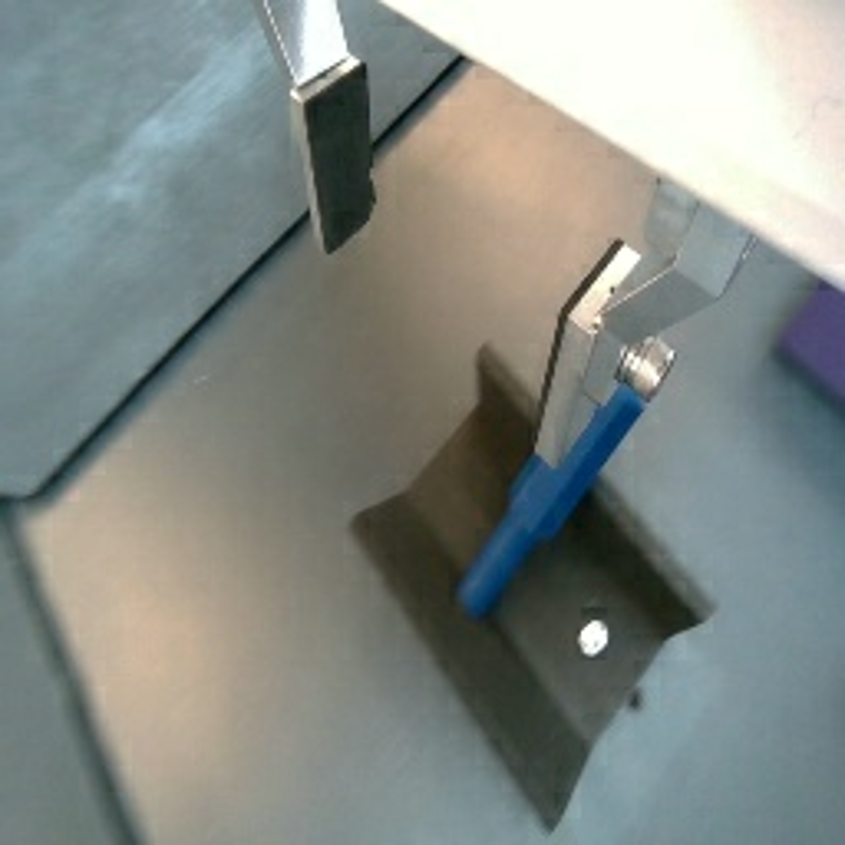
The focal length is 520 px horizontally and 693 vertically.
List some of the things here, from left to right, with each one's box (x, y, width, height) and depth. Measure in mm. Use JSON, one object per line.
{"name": "dark metal bracket", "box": [353, 350, 360, 478], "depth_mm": 230}
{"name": "purple object", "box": [779, 284, 66, 119], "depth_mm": 240}

